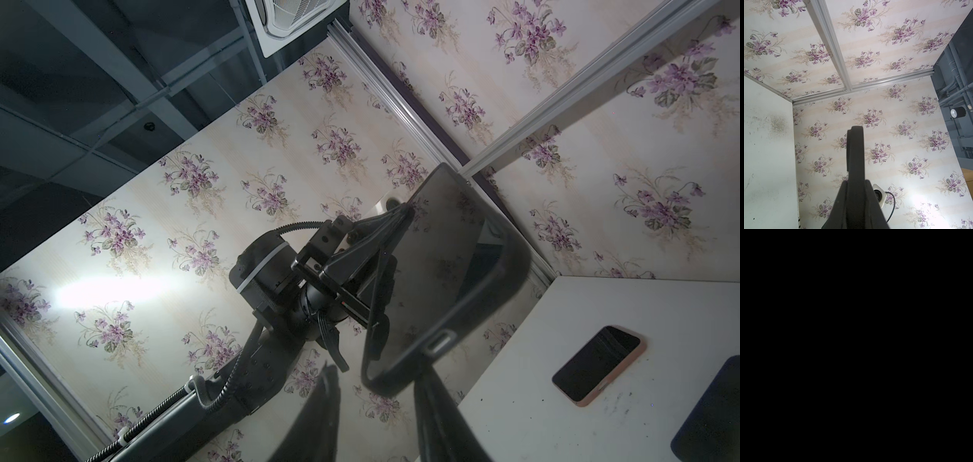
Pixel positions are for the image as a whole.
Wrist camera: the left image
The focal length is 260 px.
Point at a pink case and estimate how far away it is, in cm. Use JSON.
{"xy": [598, 364], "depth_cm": 44.9}
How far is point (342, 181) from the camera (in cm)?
73.9
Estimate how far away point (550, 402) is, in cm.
47.2
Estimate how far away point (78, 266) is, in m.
0.60
